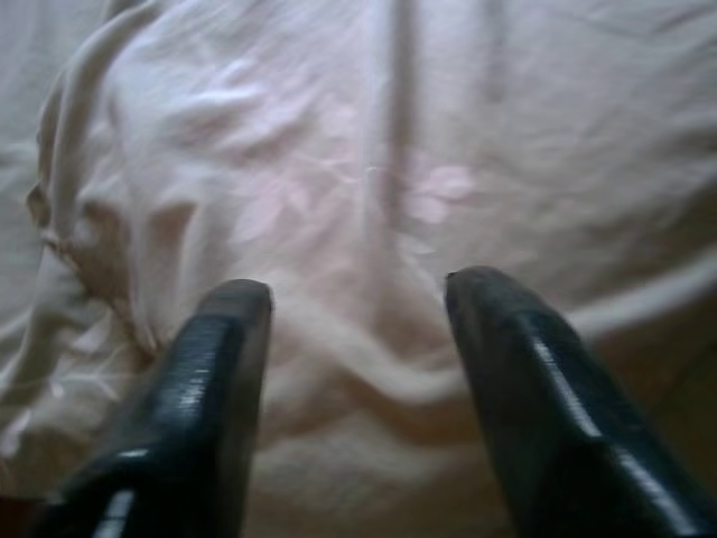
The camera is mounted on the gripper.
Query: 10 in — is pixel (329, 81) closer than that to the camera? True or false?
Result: true
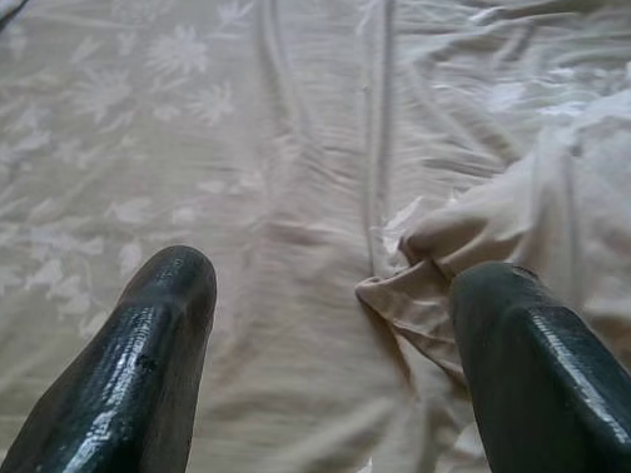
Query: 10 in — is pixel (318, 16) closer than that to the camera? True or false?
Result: false
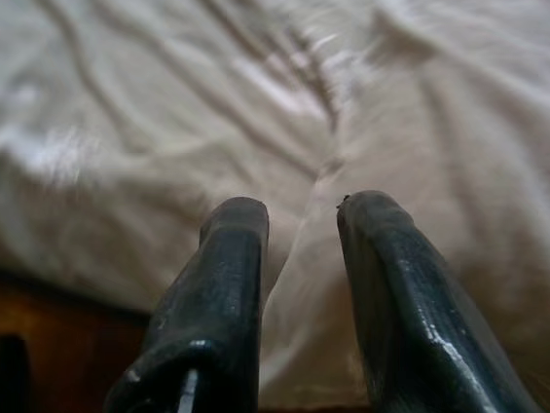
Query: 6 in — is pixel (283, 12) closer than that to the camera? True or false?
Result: false
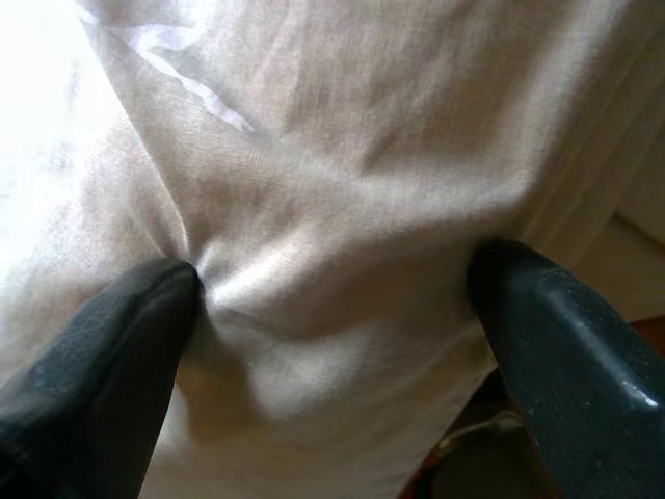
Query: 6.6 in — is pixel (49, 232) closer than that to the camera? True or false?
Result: true
